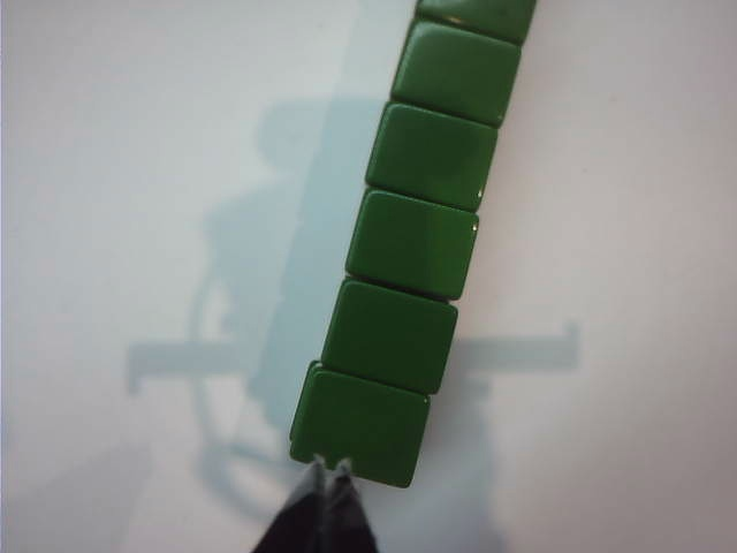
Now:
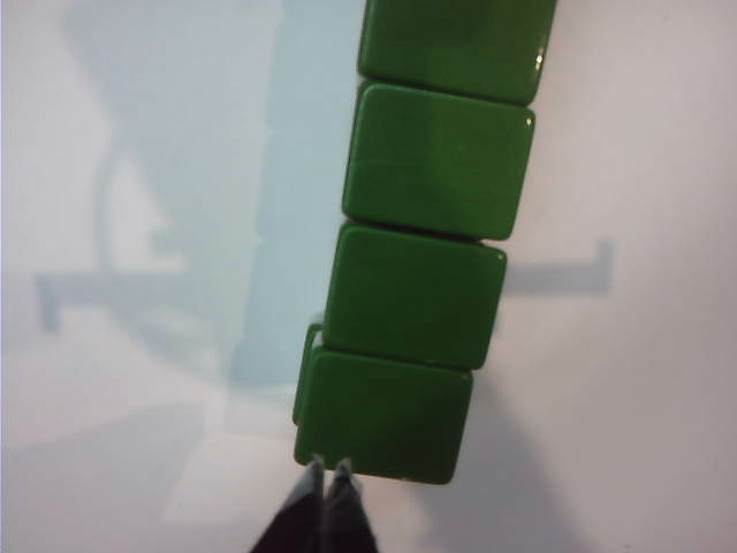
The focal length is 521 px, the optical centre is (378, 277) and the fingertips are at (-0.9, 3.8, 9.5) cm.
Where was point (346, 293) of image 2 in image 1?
[342, 327]
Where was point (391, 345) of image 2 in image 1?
[371, 369]
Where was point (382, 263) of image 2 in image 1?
[370, 307]
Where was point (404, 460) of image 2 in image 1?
[375, 464]
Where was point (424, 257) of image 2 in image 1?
[400, 306]
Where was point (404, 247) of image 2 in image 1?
[387, 297]
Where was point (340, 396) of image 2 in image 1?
[331, 407]
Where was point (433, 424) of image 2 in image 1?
[399, 435]
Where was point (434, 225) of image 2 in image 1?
[409, 284]
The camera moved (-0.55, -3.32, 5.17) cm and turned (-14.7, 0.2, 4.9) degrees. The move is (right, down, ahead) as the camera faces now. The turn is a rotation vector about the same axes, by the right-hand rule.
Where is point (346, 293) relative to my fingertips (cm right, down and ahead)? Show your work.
Same point in image 1: (342, 327)
Lens distortion: small
Without the rotation = (342, 327) rotated by (14.7, -0.2, -4.9) degrees = (339, 196)
Shift in y = 196 - 293 = -97 px
Pixels from centre = 196 - 277 = -81 px
Depth = (focal length * move down - pixels from centre * move ahead) / shift = (521 * (-3.32) - (-81) * 5.17) / (-97) = (-1729.72 - (-418.77)) / (-97) = -1310.95 / (-97) = 13.5 cm
Right of the camera = (x - centre x) * depth / focal length = (346 - 378) * 13.5 / 521 = -0.8 cm
Down from the camera = (y - centre y) * depth / focal length = (293 - 277) * 13.5 / 521 = 0.4 cm
Offset = (right, down, depth) - fingertips = (-0.8, 0.4, 13.5) - (-0.9, 3.8, 9.5) = (0.1, -3.4, 4.0) cm
Would closing now pinch that exact spot? no
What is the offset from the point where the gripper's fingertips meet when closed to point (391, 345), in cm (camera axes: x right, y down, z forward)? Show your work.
Same point in image 1: (371, 369)
Lens distortion: small
Without the rotation = (371, 369) rotated by (14.7, -0.2, -4.9) degrees = (371, 235)
Shift in y = 235 - 345 = -110 px
Pixels from centre = 235 - 277 = -42 px
Depth = (focal length * move down - pixels from centre * move ahead) / shift = (521 * (-3.32) - (-42) * 5.17) / (-110) = (-1729.72 - (-217.14)) / (-110) = -1512.58 / (-110) = 13.8 cm
Right of the camera = (x - centre x) * depth / focal length = (391 - 378) * 13.8 / 521 = 0.3 cm
Down from the camera = (y - centre y) * depth / focal length = (345 - 277) * 13.8 / 521 = 1.8 cm
Offset = (right, down, depth) - fingertips = (0.3, 1.8, 13.8) - (-0.9, 3.8, 9.5) = (1.2, -2.0, 4.3) cm
Would closing now pinch that exact spot? no
